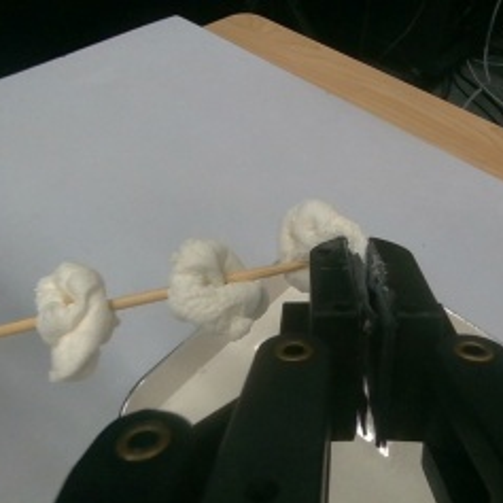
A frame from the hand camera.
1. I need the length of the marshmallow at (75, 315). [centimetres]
It measures roughly 2.4 cm.
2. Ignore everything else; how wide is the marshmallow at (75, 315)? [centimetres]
About 1.5 cm across.
